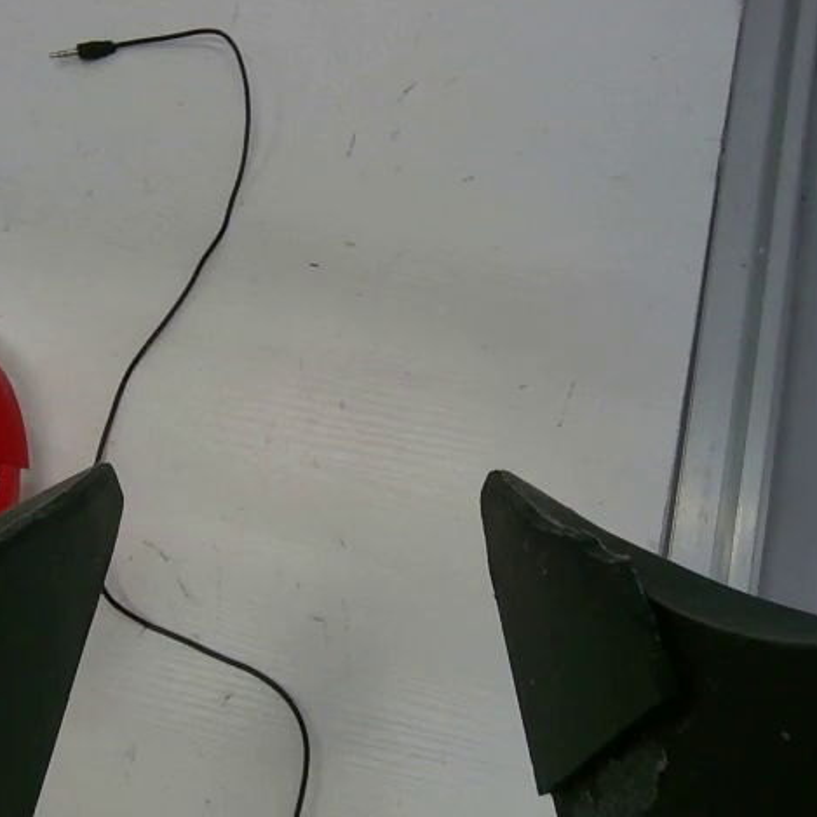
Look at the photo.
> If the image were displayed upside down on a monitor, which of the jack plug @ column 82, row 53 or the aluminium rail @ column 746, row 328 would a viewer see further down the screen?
the jack plug
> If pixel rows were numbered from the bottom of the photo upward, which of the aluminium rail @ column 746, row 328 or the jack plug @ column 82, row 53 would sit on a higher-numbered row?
the jack plug
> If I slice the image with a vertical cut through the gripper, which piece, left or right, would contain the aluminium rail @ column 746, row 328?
right
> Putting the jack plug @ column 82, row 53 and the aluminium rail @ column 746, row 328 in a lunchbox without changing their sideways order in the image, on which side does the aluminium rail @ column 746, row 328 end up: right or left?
right
